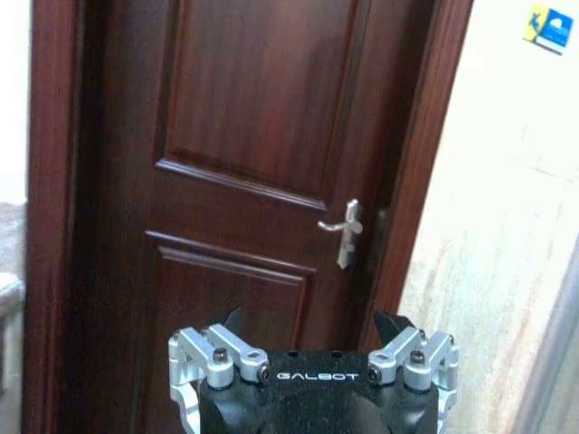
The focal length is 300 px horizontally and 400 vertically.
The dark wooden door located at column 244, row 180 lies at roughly 0.792 m from the camera.
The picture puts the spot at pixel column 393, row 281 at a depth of 0.763 m.
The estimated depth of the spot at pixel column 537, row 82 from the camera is 0.758 m.
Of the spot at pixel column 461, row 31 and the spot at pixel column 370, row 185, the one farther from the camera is the spot at pixel column 370, row 185.
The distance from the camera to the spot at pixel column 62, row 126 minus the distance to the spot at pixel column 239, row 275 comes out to -0.229 m.
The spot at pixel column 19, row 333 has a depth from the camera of 0.666 m.
